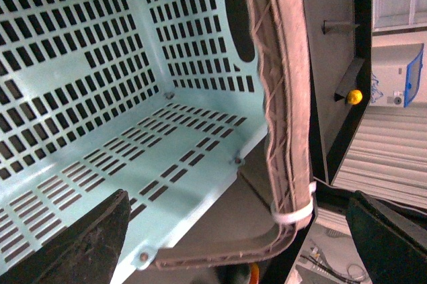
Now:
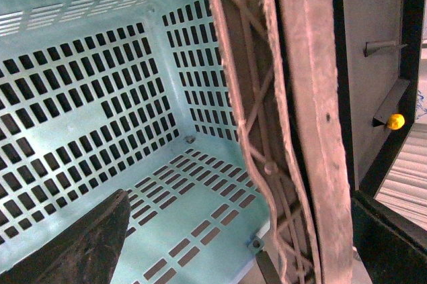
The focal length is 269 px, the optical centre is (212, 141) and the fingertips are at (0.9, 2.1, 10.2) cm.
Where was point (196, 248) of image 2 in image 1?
[184, 169]
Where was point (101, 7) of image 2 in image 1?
out of view
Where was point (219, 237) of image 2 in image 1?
[204, 159]
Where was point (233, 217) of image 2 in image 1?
[215, 145]
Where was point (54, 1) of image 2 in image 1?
out of view
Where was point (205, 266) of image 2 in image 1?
[193, 180]
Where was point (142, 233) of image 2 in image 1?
[133, 165]
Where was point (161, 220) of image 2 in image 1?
[150, 155]
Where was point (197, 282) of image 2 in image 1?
[187, 191]
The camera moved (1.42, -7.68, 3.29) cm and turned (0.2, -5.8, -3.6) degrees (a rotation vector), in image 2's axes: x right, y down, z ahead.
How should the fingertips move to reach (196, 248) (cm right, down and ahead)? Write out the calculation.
Same point in image 1: (184, 169)
Lens distortion: small
Corrected for the turn = (184, 169) rotated by (-0.2, 5.8, 3.6) degrees = (210, 169)
Disparity in y = 169 - 248 = -79 px
Pixels from centre = 169 - 141 = 28 px
Depth = (focal length * move down - pixels from centre * move ahead) / disparity = (269 * (-7.68) - 28 * 3.29) / (-79) = (-2065.92 - 92.12) / (-79) = -2158.04 / (-79) = 27.3 cm
Right of the camera = (x - centre x) * depth / focal length = (196 - 212) * 27.3 / 269 = -1.6 cm
Down from the camera = (y - centre y) * depth / focal length = (248 - 141) * 27.3 / 269 = 10.9 cm
From the fingertips = (right, down, depth) - fingertips = (-1.6, 10.9, 27.3) - (0.9, 2.1, 10.2) = (-2.5, 8.8, 17.1) cm
Would closing now pinch that exact spot? no
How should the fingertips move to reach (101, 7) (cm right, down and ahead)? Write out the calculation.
Same point in image 1: out of view, so can't triangulate
Depth by eye ~ 26.8 cm
Right of the camera ~ -11.2 cm
Down from the camera ~ -13.5 cm
From the fingertips = (right, down, depth) - fingertips = (-11.2, -13.5, 26.8) - (0.9, 2.1, 10.2) = (-12.1, -15.6, 16.6) cm
Would closing now pinch that exact spot? no
